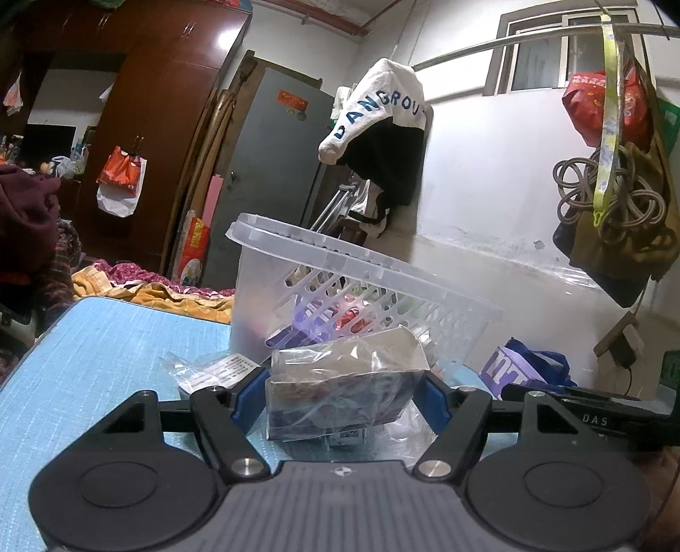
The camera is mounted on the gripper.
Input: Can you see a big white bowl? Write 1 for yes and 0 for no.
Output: 0
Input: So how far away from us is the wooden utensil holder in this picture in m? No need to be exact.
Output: I can't find the wooden utensil holder in this picture.
Input: Any idea how far the white garment located at column 374, row 114 is from the point at column 189, row 279 in m? No need to be exact.
Output: 1.9 metres.
